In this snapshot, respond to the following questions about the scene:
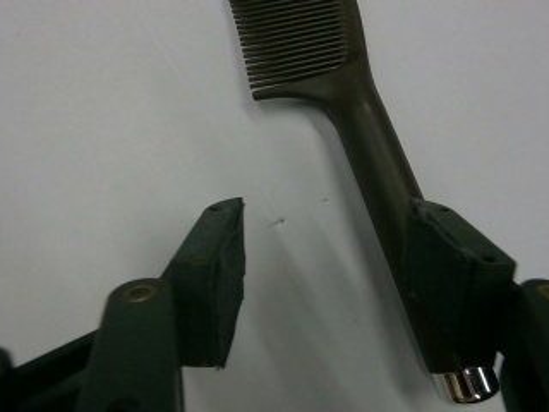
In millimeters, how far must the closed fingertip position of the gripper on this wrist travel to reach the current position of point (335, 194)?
26

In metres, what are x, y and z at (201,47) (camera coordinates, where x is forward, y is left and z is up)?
(0.144, 0.028, 0.061)

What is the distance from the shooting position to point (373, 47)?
0.503 ft

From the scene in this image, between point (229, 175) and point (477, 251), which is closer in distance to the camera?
point (477, 251)

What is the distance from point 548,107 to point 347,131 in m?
0.099

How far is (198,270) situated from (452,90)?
0.137 metres

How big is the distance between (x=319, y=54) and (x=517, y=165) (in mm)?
92

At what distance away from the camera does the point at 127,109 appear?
135 millimetres

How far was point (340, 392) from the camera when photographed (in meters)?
0.118

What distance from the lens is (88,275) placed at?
11.9 centimetres

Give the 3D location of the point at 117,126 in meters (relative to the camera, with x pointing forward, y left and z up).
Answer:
(0.133, 0.054, 0.028)

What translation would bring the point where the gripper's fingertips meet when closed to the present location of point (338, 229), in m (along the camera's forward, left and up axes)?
(0.020, -0.008, -0.002)

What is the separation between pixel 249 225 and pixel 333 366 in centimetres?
5.4

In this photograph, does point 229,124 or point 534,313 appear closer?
point 534,313

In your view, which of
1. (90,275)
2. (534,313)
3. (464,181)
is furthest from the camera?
(464,181)

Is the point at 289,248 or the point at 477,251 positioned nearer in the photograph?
the point at 477,251

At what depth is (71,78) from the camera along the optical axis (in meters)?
0.135

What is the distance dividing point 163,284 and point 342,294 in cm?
7.4

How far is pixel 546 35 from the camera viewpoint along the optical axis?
16.6 centimetres

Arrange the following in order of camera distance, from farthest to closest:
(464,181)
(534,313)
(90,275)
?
1. (464,181)
2. (90,275)
3. (534,313)

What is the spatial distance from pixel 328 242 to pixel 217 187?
0.142ft

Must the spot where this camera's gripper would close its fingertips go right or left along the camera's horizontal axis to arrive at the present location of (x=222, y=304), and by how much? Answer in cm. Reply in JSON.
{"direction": "left", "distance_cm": 2.5}

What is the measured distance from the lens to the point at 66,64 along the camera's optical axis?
137mm

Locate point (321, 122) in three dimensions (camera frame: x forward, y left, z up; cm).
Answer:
(14.2, -1.8, 3.2)

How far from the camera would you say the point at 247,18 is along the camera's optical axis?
0.146 meters

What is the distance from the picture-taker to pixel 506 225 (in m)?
0.139

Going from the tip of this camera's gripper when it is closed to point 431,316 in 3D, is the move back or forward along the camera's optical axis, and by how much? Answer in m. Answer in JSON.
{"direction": "back", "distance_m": 0.031}
